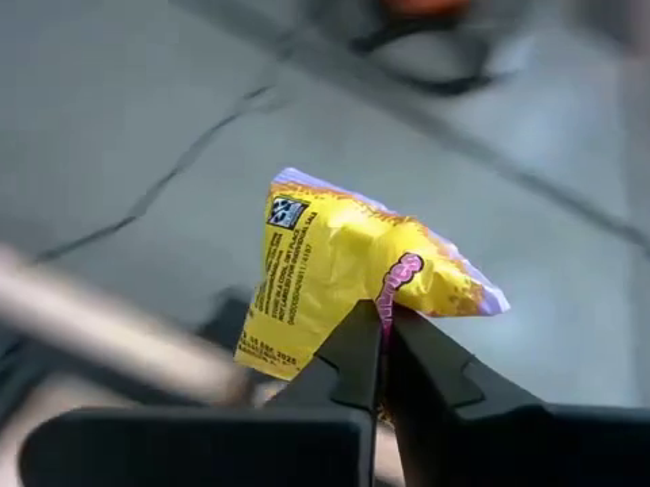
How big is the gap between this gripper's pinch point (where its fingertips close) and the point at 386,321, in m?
0.018

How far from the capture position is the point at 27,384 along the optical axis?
0.225 m

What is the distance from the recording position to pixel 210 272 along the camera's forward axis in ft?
0.965

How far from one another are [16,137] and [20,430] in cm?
18.9

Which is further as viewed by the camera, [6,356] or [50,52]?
[50,52]

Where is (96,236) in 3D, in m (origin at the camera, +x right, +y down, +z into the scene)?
(-0.145, -0.005, 0.286)

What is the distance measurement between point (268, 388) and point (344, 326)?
17.4 centimetres

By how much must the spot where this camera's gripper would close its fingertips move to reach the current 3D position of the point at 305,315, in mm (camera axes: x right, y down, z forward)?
(-20, -1, 9)

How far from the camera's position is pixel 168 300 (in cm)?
27.9

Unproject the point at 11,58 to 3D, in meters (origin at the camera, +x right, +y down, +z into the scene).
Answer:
(-0.224, -0.132, 0.322)

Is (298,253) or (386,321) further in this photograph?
(298,253)

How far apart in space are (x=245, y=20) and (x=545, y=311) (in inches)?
14.63

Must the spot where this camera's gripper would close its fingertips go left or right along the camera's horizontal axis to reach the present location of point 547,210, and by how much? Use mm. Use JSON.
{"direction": "right", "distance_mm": 203}

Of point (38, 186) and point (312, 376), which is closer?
point (312, 376)

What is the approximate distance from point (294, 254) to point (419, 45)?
16.27 inches

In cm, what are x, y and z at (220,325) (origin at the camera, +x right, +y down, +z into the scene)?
(-6.6, 5.2, 28.1)

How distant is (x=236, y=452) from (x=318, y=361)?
3.8 cm

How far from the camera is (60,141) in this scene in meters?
0.307

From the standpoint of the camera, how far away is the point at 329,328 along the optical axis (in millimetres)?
114

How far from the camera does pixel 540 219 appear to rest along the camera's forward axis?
0.411 metres

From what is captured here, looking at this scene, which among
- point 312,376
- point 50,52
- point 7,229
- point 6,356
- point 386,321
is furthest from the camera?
point 50,52

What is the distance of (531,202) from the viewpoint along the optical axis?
1.366ft

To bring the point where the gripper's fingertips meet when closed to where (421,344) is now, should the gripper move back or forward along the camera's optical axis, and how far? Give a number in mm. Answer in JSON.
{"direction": "back", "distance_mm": 30}

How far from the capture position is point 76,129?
31.4 cm

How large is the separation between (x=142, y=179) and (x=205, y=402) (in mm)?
161

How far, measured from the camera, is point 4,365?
223mm

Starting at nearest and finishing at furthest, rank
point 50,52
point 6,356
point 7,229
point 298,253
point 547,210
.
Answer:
point 298,253 < point 6,356 < point 7,229 < point 50,52 < point 547,210
